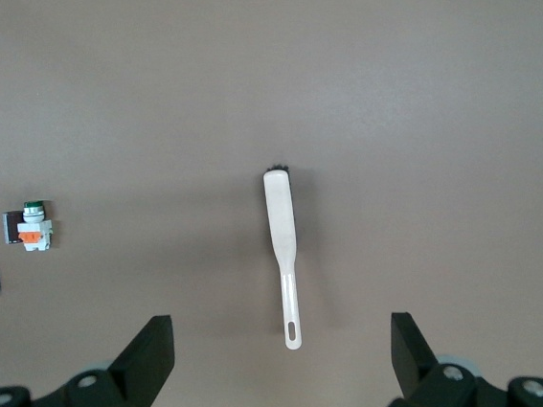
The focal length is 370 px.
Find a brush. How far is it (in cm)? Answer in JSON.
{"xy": [282, 232], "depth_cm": 59.2}
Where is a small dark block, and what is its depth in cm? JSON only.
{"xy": [10, 227], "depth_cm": 62.5}
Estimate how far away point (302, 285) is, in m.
0.649
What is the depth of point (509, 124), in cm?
60.6
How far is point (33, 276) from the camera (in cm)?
65.7
